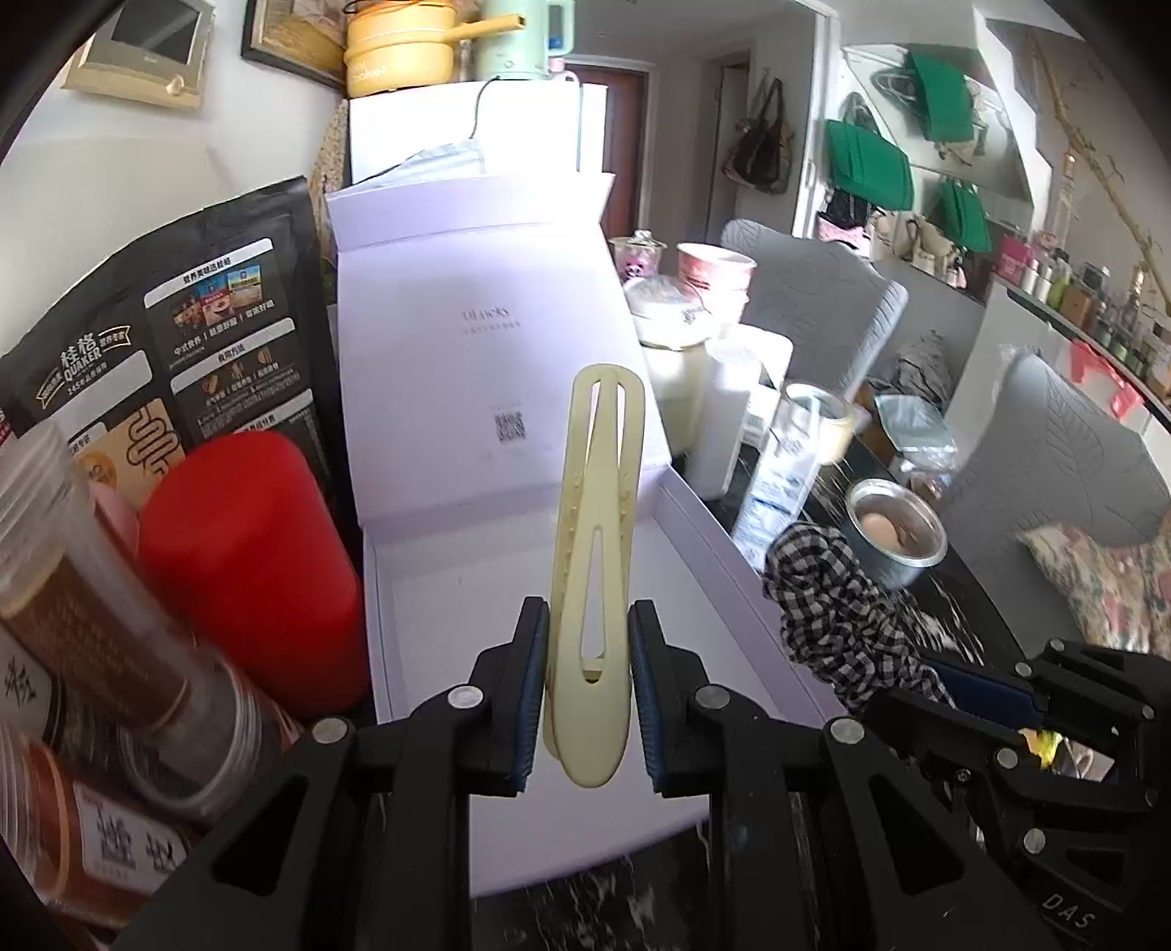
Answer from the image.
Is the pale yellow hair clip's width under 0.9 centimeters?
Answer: no
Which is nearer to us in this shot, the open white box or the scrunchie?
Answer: scrunchie
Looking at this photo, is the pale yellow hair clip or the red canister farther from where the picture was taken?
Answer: red canister
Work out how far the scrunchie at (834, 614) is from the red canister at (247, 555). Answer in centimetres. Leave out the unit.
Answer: 20.9
